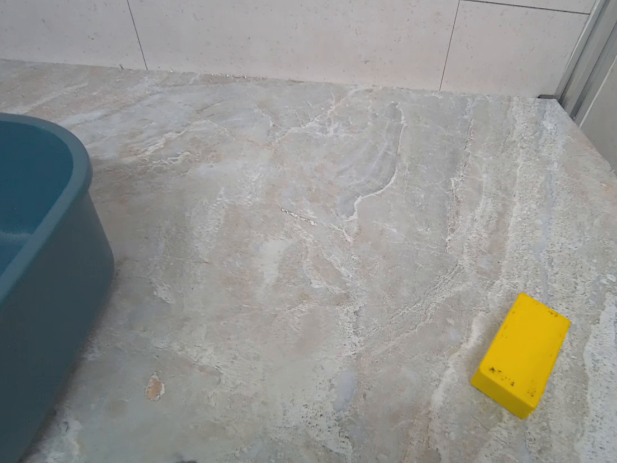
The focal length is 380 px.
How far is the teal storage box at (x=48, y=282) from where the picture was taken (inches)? 6.4 inches
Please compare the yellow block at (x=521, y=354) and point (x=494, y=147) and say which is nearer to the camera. the yellow block at (x=521, y=354)
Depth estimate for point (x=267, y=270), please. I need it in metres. 0.235 metres
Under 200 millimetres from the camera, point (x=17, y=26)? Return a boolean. false
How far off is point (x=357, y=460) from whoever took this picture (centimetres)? 15.7 centimetres
